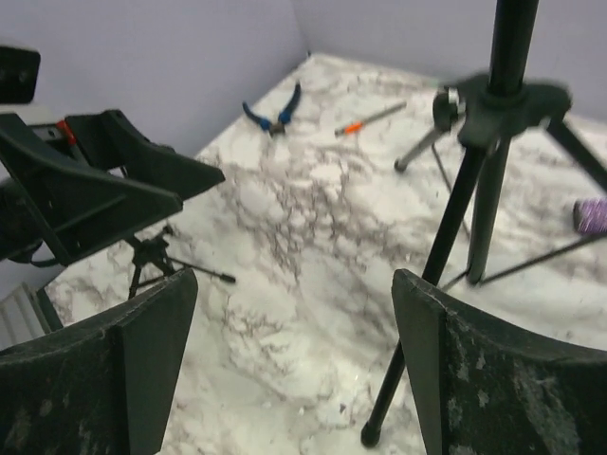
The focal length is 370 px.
Question: what is distance of point [278, 307] to the camera
Answer: 19.2 inches

Question: checking depth order, point [551, 320] or point [315, 249] nearer the camera?
Answer: Point [551, 320]

Question: What is the depth value of point [255, 216]?
Answer: 23.3 inches

